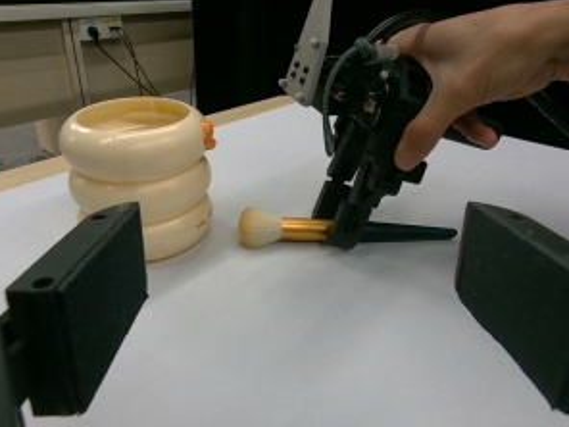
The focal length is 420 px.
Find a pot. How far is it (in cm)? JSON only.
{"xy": [141, 185], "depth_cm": 27.1}
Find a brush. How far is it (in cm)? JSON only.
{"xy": [285, 227], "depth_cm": 32.0}
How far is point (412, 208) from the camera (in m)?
0.39
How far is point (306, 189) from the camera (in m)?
0.42
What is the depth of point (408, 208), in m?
0.39
